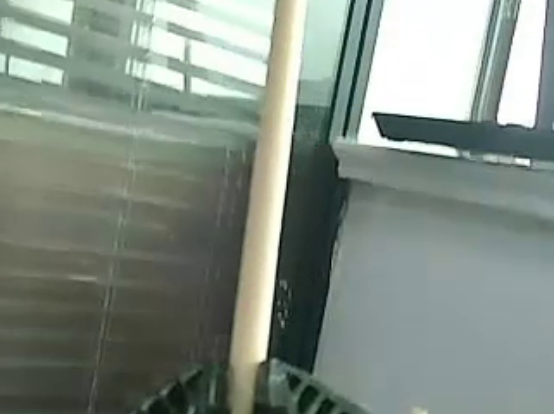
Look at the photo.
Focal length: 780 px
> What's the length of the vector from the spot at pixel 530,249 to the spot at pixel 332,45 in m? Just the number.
0.242
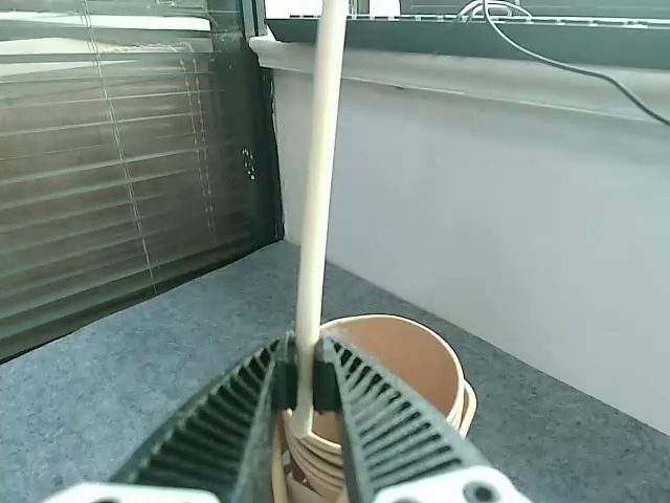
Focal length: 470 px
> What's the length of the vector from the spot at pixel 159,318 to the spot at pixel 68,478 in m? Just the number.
0.197
